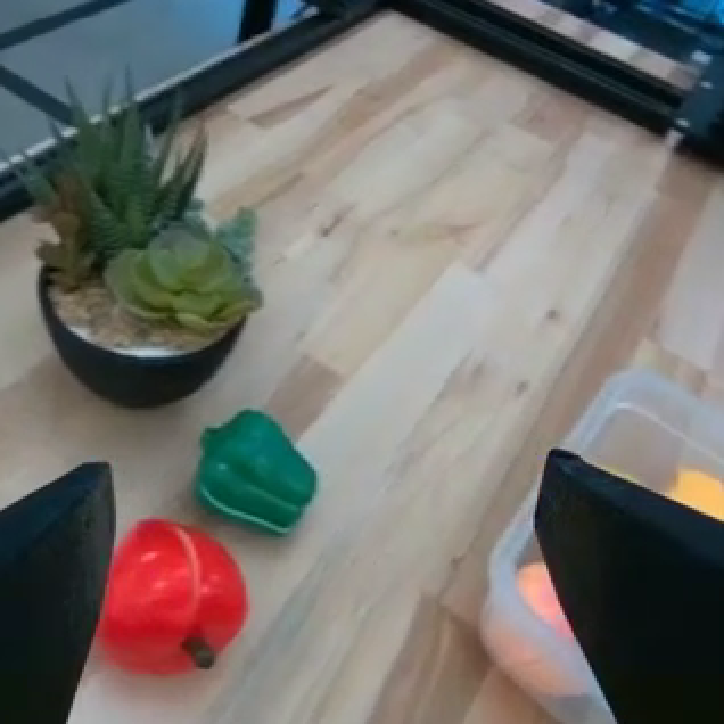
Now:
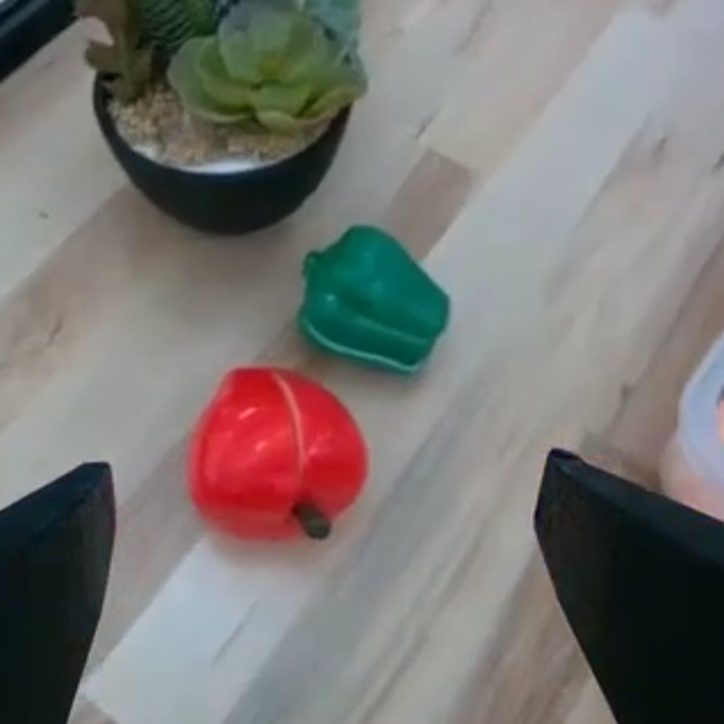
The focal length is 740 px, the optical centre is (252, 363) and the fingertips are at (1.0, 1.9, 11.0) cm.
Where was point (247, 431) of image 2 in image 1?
[148, 571]
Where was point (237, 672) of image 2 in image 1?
out of view
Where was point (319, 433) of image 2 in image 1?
[212, 575]
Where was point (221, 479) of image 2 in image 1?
[124, 612]
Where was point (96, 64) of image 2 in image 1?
[44, 259]
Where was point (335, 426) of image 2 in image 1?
[224, 571]
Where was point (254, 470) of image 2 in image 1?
[154, 604]
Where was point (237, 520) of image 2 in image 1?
[135, 650]
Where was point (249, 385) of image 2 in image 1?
[151, 533]
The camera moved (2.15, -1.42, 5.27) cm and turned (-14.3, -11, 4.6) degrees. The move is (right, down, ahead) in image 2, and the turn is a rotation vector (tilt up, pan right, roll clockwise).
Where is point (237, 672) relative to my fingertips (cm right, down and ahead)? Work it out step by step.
Match in image 1: out of view, so can't triangulate
Estimated depth ~ 24.5 cm
Right of the camera = (x - centre x) * depth / focal length = (237 - 252) * 24.5 / 740 = -0.5 cm
Down from the camera = (y - centre y) * depth / focal length = (672 - 363) * 24.5 / 740 = 10.2 cm
From the fingertips = (right, down, depth) - fingertips = (-0.5, 10.2, 24.5) - (1.0, 1.9, 11.0) = (-1.5, 8.3, 13.5) cm
Between the fingers? no
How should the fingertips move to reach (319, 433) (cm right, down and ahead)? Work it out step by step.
Match in image 1: (212, 575)
Lens distortion: small
Without the rotation = (212, 575) rotated by (14.3, 11, -4.6) degrees = (364, 382)
Parallax in y = 382 - 433 = -51 px
Pixels from centre = 382 - 363 = 19 px
Depth = (focal length * move down - pixels from centre * move ahead) / parallax = (740 * (-1.42) - 19 * 5.27) / (-51) = (-1050.8 - 100.13) / (-51) = -1150.93 / (-51) = 22.6 cm
Right of the camera = (x - centre x) * depth / focal length = (319 - 252) * 22.6 / 740 = 2.0 cm
Down from the camera = (y - centre y) * depth / focal length = (433 - 363) * 22.6 / 740 = 2.1 cm
From the fingertips = (right, down, depth) - fingertips = (2.0, 2.1, 22.6) - (1.0, 1.9, 11.0) = (1.0, 0.2, 11.6) cm
Between the fingers? no
